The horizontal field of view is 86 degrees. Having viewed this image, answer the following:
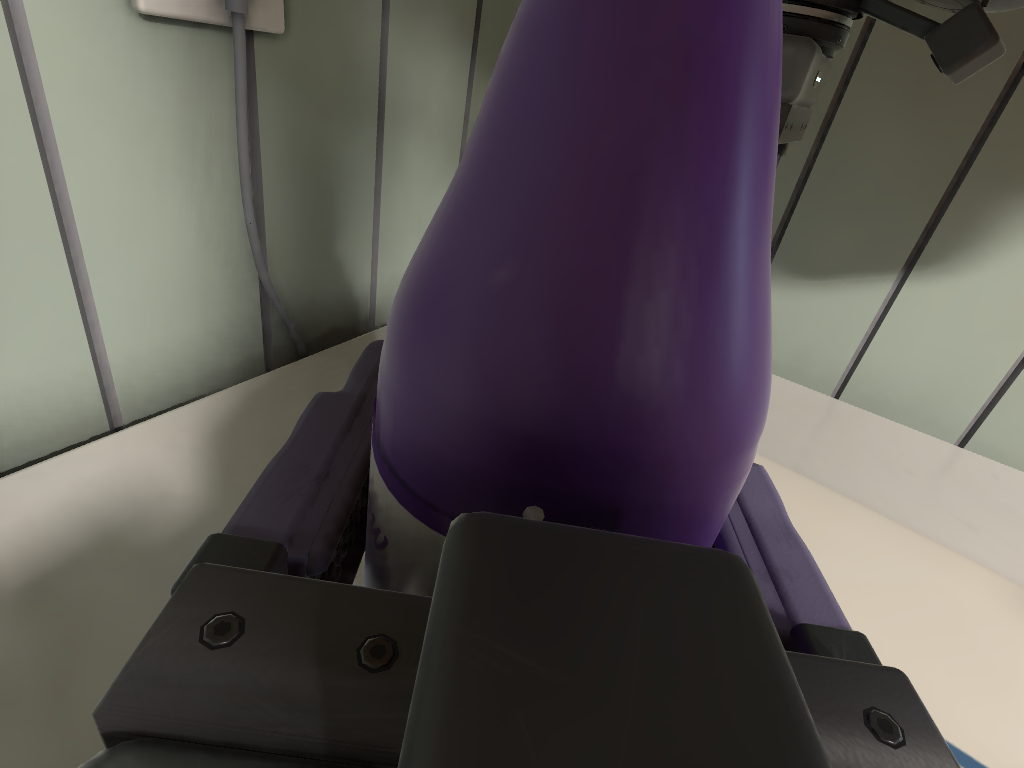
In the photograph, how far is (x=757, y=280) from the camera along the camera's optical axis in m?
0.075

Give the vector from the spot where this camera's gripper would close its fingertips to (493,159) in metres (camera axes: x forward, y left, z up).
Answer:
(-0.084, 0.009, 0.037)

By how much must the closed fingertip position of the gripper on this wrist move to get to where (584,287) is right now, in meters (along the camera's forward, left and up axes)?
(-0.089, -0.003, 0.019)

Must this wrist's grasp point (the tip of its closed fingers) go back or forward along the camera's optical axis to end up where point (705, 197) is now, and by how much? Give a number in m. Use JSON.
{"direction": "back", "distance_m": 0.089}

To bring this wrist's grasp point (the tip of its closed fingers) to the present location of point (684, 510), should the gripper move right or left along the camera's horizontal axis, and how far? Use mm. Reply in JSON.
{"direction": "right", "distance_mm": 18}

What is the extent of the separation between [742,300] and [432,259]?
4.3 centimetres

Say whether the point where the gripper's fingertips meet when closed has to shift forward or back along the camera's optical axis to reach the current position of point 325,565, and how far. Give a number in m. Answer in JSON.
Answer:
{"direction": "back", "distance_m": 0.070}

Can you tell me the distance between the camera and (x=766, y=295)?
7.9 cm

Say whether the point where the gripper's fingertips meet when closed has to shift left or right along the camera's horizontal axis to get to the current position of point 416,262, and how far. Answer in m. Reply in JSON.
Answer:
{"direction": "left", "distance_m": 0.021}

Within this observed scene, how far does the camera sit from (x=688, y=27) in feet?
0.219

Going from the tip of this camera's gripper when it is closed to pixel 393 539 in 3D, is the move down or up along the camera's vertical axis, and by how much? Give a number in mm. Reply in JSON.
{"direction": "down", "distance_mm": 19}

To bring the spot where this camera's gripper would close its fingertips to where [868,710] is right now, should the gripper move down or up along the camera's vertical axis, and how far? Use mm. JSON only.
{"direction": "down", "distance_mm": 33}

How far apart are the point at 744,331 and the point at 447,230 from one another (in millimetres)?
44

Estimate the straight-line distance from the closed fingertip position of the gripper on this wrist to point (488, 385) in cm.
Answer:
8.7

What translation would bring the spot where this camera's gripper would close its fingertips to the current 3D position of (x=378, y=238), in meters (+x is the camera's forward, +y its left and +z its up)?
(0.324, 0.123, 0.134)

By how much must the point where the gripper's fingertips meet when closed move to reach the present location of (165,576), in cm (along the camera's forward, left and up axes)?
(8.8, 16.1, -7.9)

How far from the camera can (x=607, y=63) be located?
0.067 meters

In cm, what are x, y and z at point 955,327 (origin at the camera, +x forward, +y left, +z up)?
(49.2, -39.6, 5.0)

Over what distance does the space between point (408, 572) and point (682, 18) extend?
0.087 metres

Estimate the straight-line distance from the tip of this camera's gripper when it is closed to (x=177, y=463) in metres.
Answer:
0.244
